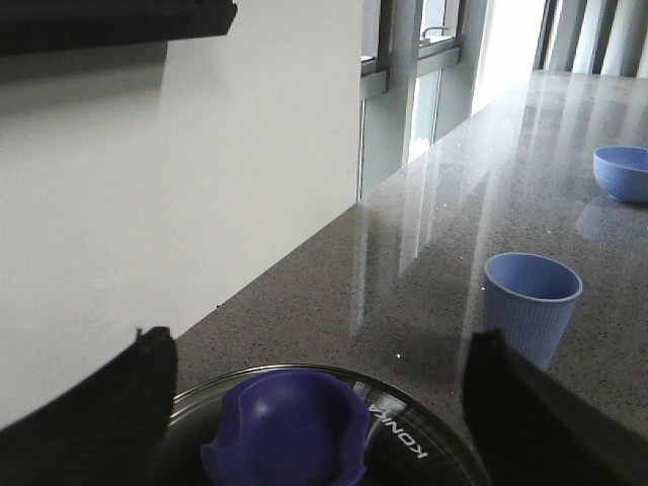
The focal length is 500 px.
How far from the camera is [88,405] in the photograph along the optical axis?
7.6 cm

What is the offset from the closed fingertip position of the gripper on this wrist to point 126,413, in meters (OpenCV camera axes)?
(-0.033, -0.001, -0.031)

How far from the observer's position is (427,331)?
0.542 m

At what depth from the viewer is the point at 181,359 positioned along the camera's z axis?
19.18 inches

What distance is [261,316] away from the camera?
55.6 centimetres

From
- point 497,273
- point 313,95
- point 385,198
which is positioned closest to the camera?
point 497,273

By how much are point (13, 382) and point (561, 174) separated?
3.123 ft

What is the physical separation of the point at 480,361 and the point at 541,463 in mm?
26

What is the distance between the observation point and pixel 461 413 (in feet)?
1.432

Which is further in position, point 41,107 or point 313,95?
point 313,95

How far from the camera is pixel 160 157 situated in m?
0.441

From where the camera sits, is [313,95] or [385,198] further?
[385,198]

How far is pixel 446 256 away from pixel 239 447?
551 mm

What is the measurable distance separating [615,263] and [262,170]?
48.4 cm

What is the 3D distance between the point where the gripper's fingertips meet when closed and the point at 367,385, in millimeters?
155

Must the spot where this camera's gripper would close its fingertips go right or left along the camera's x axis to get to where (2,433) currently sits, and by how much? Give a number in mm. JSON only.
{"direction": "left", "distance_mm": 44}

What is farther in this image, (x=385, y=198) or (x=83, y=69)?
(x=385, y=198)

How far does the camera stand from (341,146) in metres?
0.756

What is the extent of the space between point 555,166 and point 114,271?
903mm

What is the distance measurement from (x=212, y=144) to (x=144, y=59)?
114mm

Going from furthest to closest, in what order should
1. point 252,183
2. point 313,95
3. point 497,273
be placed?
point 313,95 > point 252,183 > point 497,273

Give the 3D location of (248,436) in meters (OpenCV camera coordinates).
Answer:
(-0.028, 0.078, 0.182)

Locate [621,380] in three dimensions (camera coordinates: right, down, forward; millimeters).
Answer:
(280, 149, 476)

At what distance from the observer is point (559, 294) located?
1.475 feet

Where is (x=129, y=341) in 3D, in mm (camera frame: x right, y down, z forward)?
(-177, 108, 456)

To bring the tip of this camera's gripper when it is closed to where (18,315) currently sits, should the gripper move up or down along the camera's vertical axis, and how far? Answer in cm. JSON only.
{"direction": "down", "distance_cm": 3.2}

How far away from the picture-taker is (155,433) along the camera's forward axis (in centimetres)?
10.0
